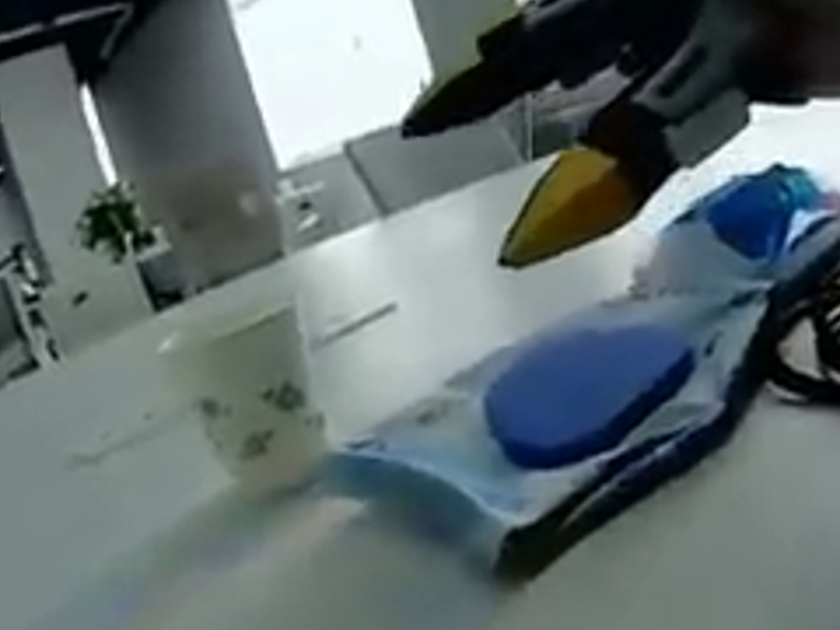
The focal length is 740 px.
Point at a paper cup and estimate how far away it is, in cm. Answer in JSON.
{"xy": [239, 369], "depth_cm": 31.3}
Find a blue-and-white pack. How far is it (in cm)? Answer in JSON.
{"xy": [481, 484], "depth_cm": 26.0}
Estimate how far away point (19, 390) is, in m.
0.856
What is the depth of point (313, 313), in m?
0.714
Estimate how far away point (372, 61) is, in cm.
380.4
